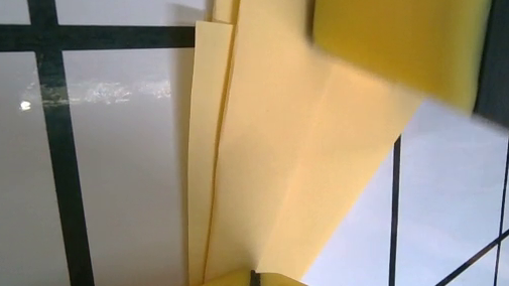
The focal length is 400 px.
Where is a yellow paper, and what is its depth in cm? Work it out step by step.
Location: (212, 34)
Opposite edges: (188, 257), (214, 23)
Apparent size = sqrt((214 - 188)^2 + (257 - 23)^2) = 235 px
Actual size ≈ 4.9 cm
Distance = focal length * actual size / apparent size = 400 * 4.9 / 235 = 8.3 cm
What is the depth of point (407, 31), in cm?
7.5
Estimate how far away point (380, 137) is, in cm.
12.1
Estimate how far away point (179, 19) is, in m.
0.075
